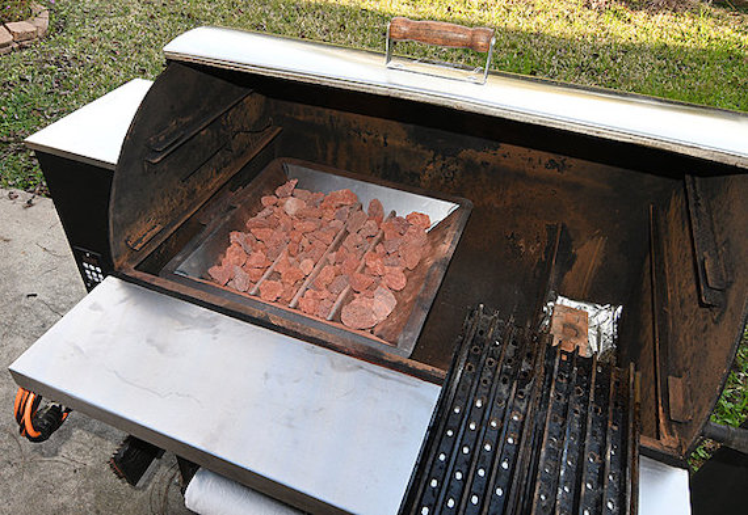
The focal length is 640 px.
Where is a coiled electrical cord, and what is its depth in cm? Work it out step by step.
Pixel: (37, 417)
Edges: (15, 402), (58, 427)
Size in the image = sqrt((58 - 15)^2 + (427 - 402)^2) = 50 px
Actual size ≈ 8.0 cm
Depth = focal length * actual size / size in the image = 640 * 8.0 / 50 = 102.4 cm
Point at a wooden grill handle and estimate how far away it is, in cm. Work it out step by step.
Pixel: (441, 34)
Edges: (390, 26), (492, 38)
Size in the image = sqrt((492 - 390)^2 + (38 - 26)^2) = 103 px
Actual size ≈ 16.5 cm
Depth = focal length * actual size / size in the image = 640 * 16.5 / 103 = 102.5 cm
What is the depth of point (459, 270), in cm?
149.4
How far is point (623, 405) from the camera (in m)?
0.83
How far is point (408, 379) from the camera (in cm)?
88.6
